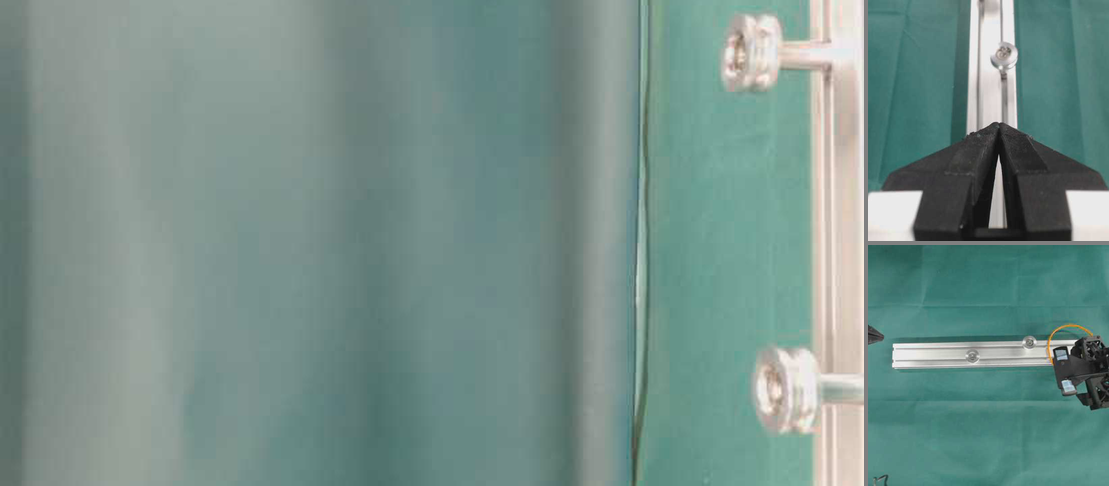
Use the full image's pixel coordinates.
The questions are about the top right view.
Question: What's the depth of the spot at pixel x=885, y=108 in this frame? Use m. Format: JSON
Answer: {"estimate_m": 0.414}

Question: Is the spot at pixel x=1001, y=137 further back in the scene than the rail near x=990, y=76? Format: JSON
Answer: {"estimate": false}

Question: The spot at pixel x=986, y=209 nearer to the lens than the spot at pixel x=937, y=62? Format: JSON
Answer: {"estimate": true}

Question: closer one? the shaft near x=1004, y=54 / the spot at pixel x=973, y=201
Format: JSON
Answer: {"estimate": "spot at pixel x=973, y=201"}

Question: Camera-to-spot at pixel x=967, y=105 range? Use m. Format: JSON
Answer: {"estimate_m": 0.408}

Question: How long would a straight line from the spot at pixel x=973, y=201 to the spot at pixel x=967, y=105 be? Use m. Format: JSON
Answer: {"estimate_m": 0.345}

